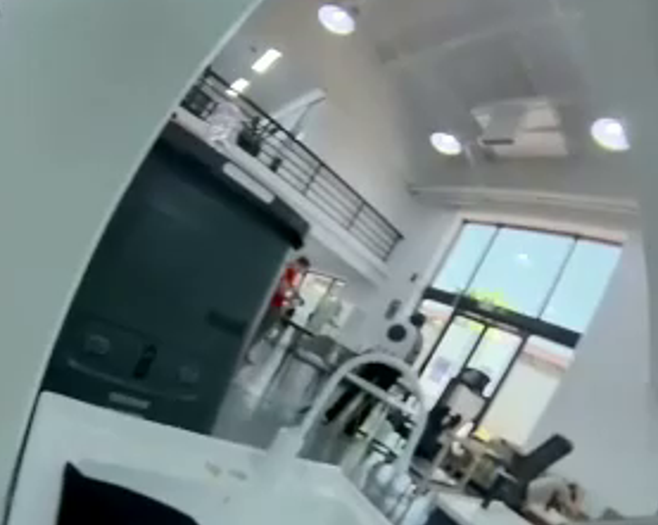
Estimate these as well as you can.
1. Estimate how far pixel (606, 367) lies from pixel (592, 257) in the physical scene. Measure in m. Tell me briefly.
Straight-line distance, pixel (592, 257) to pixel (606, 367): 1.92 metres.
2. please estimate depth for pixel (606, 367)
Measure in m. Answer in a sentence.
The distance from the camera to pixel (606, 367) comes out to 3.90 metres.
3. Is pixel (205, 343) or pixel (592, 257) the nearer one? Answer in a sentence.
From the camera's viewpoint, the closer of pixel (205, 343) and pixel (592, 257) is pixel (205, 343).
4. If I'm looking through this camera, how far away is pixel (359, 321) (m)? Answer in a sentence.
From where the picture was taken, pixel (359, 321) is about 6.45 metres away.
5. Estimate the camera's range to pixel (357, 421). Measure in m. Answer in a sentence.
The distance from the camera to pixel (357, 421) is 3.29 metres.
